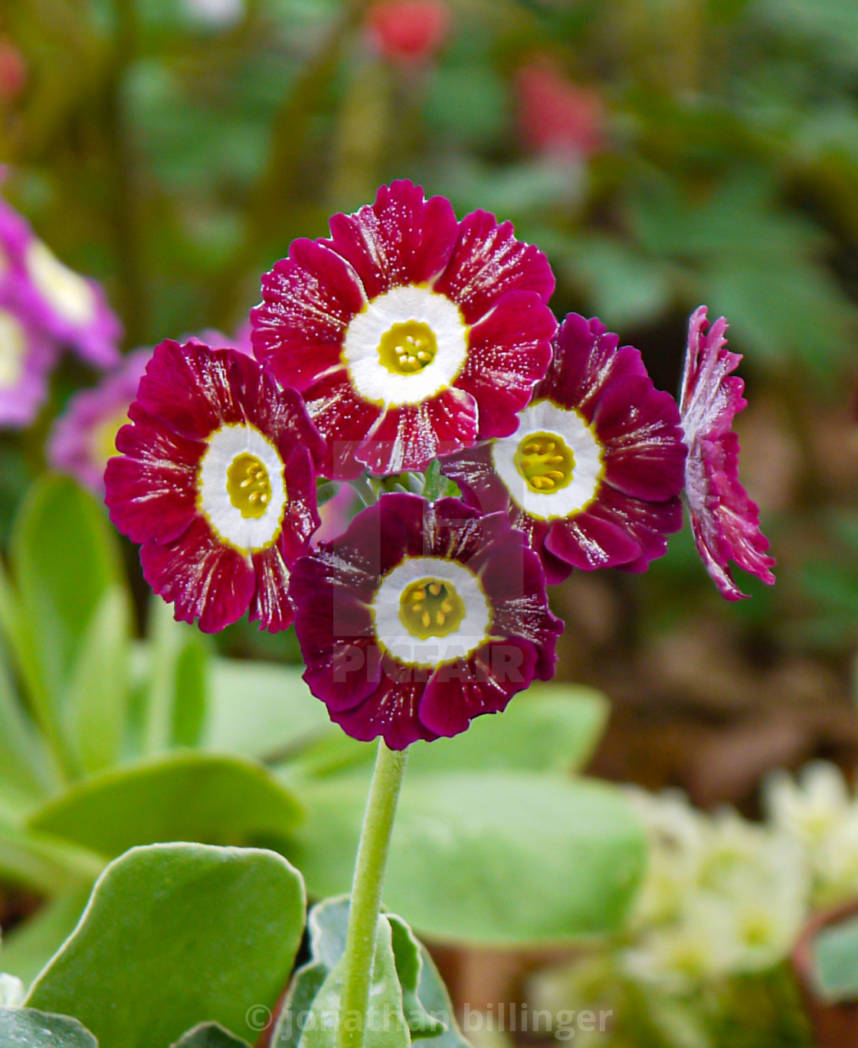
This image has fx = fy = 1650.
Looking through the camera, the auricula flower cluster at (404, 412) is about 0.137m away.
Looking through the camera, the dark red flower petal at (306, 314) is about 0.141m away.
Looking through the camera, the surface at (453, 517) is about 0.133m away.
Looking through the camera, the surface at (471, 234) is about 0.141m away.
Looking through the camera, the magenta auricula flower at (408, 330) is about 0.142m away.
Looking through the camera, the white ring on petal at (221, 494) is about 0.144m away.
